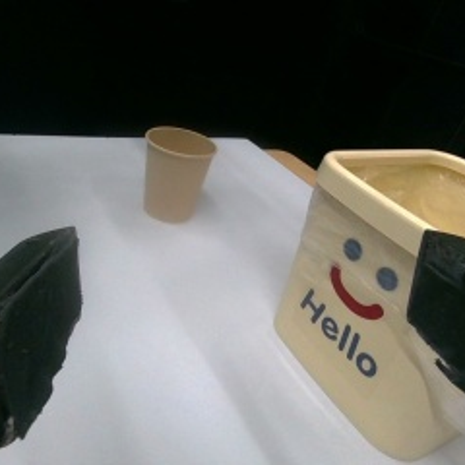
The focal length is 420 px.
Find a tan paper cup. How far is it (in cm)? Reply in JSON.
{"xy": [167, 169], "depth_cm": 40.9}
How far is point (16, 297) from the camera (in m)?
0.068
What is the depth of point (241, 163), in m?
0.632
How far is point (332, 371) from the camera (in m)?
0.288
